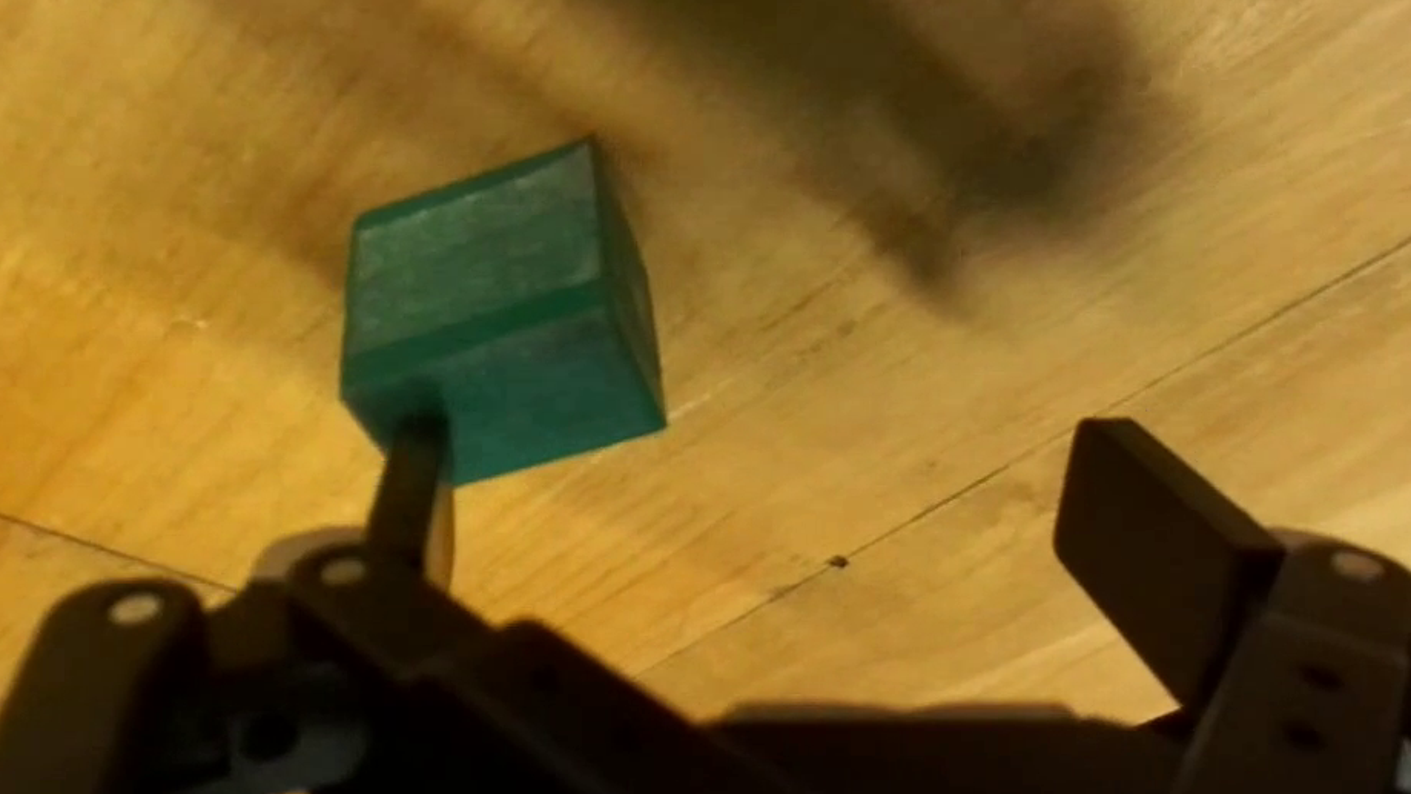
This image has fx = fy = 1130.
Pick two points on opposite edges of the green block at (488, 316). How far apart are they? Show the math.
True size ~ 4.3 cm
Edge pixels: (450, 184), (531, 466)
Size in the image = sqrt((531 - 450)**2 + (466 - 184)**2) = 293 px
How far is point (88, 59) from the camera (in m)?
0.150
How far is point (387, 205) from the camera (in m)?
0.169
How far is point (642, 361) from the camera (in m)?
0.149
